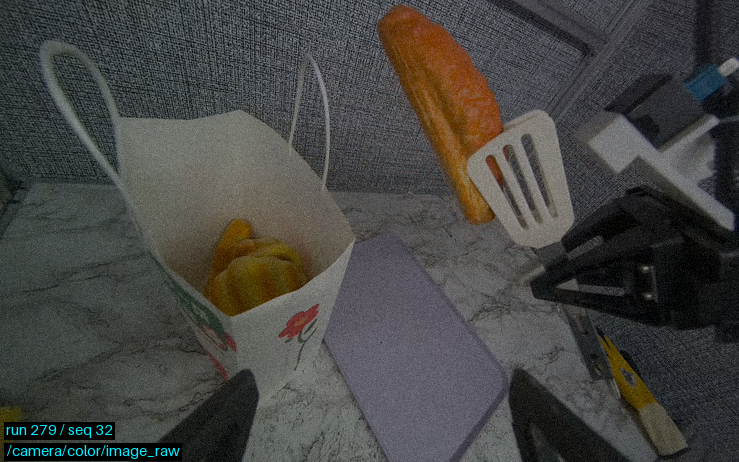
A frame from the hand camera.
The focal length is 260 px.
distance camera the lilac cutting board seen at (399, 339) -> I'd estimate 46.6 cm.
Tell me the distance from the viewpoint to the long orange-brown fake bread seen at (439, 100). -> About 15.4 cm.
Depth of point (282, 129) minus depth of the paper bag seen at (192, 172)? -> 27.5 cm more distance.
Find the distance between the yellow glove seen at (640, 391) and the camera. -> That's 53.7 cm.
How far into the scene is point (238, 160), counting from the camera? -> It's about 32.0 cm away.
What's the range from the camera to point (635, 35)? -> Close to 61.9 cm.
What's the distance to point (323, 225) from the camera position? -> Around 27.2 cm.
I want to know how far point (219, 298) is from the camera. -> Approximately 24.8 cm.
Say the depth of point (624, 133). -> Its depth is about 15.0 cm.
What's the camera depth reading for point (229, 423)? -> Roughly 7.9 cm.
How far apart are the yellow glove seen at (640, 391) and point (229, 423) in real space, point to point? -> Just about 78.6 cm.
